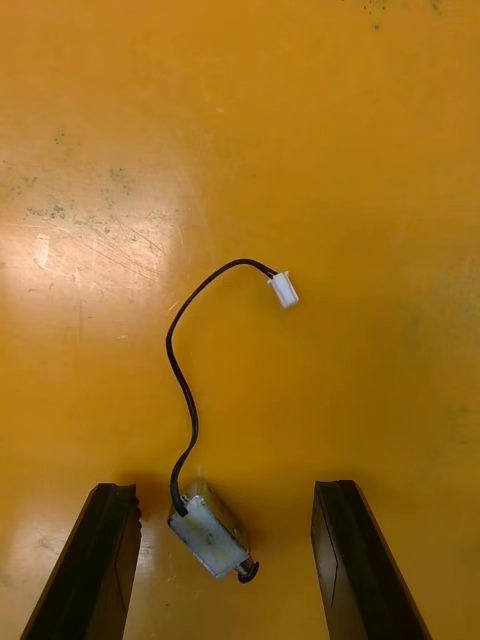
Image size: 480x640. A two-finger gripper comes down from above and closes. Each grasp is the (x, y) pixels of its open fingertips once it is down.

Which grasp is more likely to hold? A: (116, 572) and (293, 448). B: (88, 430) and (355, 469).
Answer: A

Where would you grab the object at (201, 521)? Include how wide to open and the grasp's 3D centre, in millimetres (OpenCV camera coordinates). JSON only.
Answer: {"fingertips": [[161, 557], [258, 481]], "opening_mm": 34, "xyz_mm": [-6, 56, 105]}

